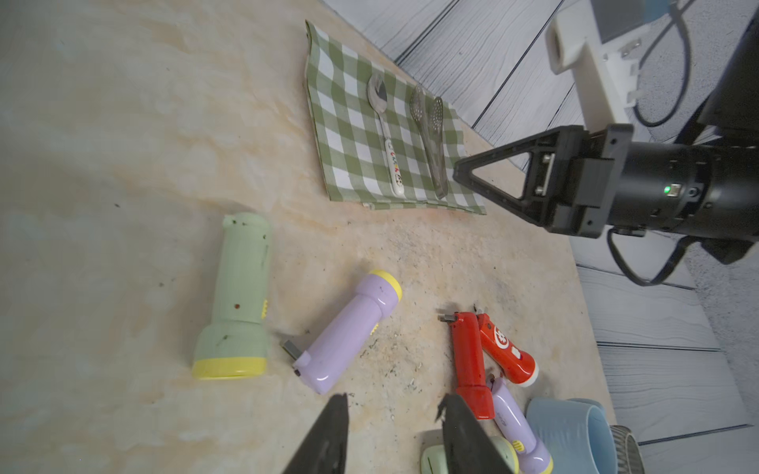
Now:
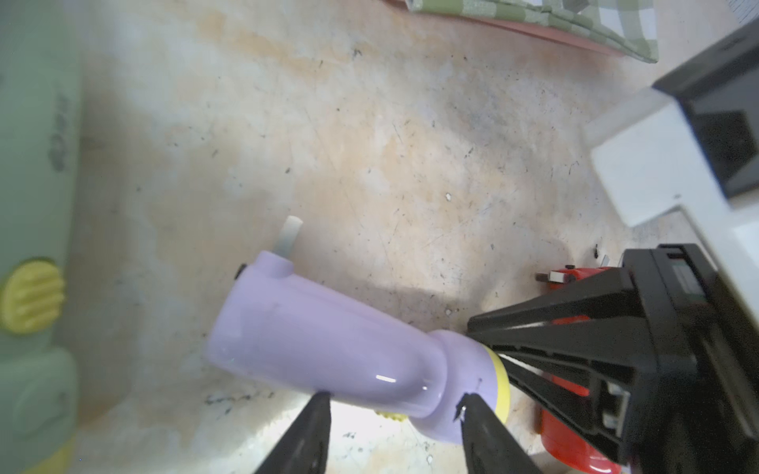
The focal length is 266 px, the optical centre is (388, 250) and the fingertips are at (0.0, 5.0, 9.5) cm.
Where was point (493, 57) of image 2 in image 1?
[405, 218]
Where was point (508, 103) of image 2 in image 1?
[415, 237]
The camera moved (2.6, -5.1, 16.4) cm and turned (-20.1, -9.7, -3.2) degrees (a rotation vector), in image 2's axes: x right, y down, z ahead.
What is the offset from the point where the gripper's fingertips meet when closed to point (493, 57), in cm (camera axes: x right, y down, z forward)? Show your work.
Same point in image 1: (405, 218)
Lens distortion: small, but non-square pixels can throw off triangulation
Depth: about 17.1 cm
Right of the camera: about 6.7 cm
Down from the camera: about -11.7 cm
Offset = (right, down, depth) - fingertips = (6.7, -11.7, 17.1) - (0.0, 5.0, 9.5) = (6.7, -16.7, 7.6) cm
Is that point where the fingertips would close? no
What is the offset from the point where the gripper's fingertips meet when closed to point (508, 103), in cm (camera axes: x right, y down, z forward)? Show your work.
Same point in image 1: (415, 237)
Lens distortion: small
Without the rotation = (415, 237) rotated by (20.1, 9.7, 3.2) degrees = (470, 138)
Parallax in x = 470 - 508 = -38 px
Pixels from centre = 470 - 388 = 82 px
Depth = (focal length * move right - pixels from centre * move ahead) / parallax = (266 * 2.6 - 82 * 16.4) / (-38) = (691.6 - 1344.8) / (-38) = -653.2 / (-38) = 17.2 cm
Right of the camera: about 7.7 cm
Down from the camera: about -9.0 cm
Offset = (right, down, depth) - fingertips = (7.7, -9.0, 17.2) - (0.0, 5.0, 9.5) = (7.7, -14.0, 7.7) cm
Is that point where the fingertips would close? no
